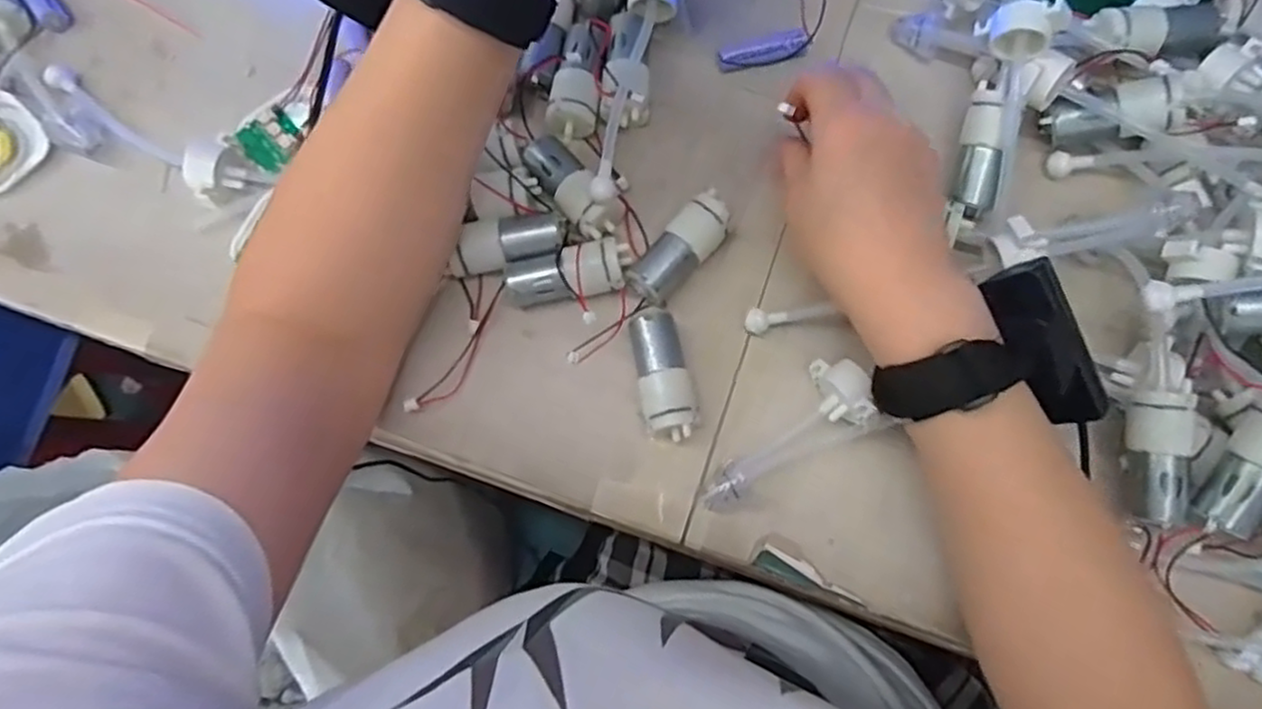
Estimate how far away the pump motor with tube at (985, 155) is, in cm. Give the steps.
Endpoints: (1006, 69), (965, 221)
Real span ≈ 8.0 cm
Span in pixels = √((1006 - 965)² + (221 - 69)²) = 157 px
Focal length ≈ 710 px
Depth = focal length × real span / span in pixels = 710 × 8.0 / 157 = 36.2 cm
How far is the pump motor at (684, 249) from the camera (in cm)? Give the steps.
Endpoints: (724, 203), (636, 296)
Real span ≈ 6.7 cm
Span in pixels = √((724 - 636)² + (296 - 203)²) = 128 px
Depth = focal length × real span / span in pixels = 710 × 6.7 / 128 = 37.2 cm
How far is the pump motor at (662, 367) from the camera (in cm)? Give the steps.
Endpoints: (653, 307), (674, 441)
Real span ≈ 6.8 cm
Span in pixels = √((674 - 653)² + (441 - 307)²) = 136 px
Depth = focal length × real span / span in pixels = 710 × 6.8 / 136 = 35.5 cm
